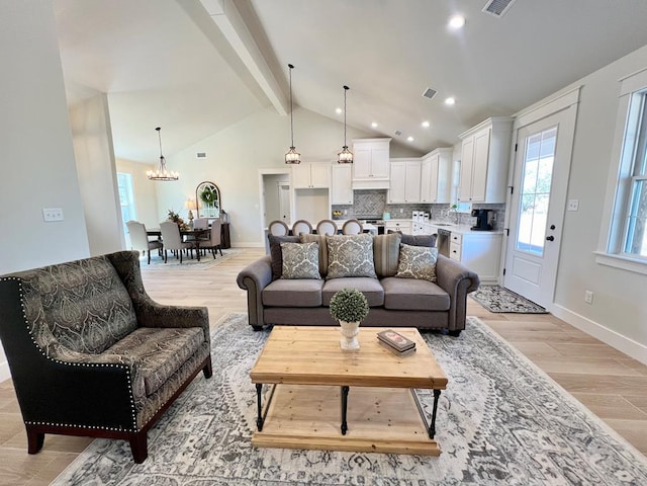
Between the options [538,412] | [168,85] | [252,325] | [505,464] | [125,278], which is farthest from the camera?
[168,85]

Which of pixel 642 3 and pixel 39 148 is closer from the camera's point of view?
pixel 642 3

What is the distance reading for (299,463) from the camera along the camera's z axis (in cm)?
142

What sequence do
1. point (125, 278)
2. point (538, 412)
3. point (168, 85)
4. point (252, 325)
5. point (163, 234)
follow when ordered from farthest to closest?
point (163, 234) > point (168, 85) > point (252, 325) > point (125, 278) > point (538, 412)

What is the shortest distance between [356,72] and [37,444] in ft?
16.1

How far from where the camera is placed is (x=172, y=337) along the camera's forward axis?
5.97ft

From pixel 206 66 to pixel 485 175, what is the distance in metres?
4.72

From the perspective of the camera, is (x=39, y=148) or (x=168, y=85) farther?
(x=168, y=85)

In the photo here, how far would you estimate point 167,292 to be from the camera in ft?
13.8

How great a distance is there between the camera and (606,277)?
255cm

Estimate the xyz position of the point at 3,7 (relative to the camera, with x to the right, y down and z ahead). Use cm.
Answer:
(-229, -168, 197)

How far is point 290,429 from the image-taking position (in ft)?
5.08

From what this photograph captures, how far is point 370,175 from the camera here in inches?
273

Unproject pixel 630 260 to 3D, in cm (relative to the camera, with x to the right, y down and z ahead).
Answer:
(258, 15, 232)

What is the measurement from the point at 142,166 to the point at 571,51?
28.9ft

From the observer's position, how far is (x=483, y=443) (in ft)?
4.98

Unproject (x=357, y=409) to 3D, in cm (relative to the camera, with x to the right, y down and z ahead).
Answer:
(21, 102, 169)

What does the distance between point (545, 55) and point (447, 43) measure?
90 centimetres

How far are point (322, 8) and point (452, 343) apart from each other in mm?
3636

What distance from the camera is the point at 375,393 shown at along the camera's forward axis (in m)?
1.81

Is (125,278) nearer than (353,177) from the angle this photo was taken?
Yes

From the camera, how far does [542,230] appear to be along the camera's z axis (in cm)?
336

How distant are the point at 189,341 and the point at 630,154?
12.6 ft
